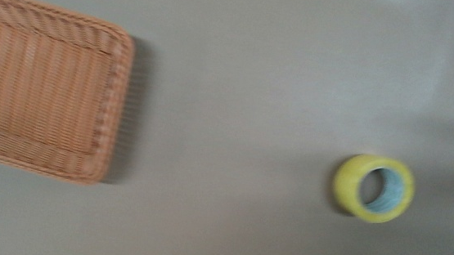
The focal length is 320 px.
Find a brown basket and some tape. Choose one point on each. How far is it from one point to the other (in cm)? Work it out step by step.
Brown basket: at (33, 73), depth ≈ 51.1 cm
Tape: at (395, 198), depth ≈ 53.0 cm
Offset in the image plane ≈ 63.3 cm
Depth offset = 53.0 - 51.1 = 1.9 cm
Total distance = sqrt(offset in the image plane^2 + depth offset^2) = sqrt(63.3^2 + 1.9^2) = 63.3 cm
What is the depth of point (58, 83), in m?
0.514
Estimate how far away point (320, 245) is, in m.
0.580
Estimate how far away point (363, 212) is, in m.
0.523
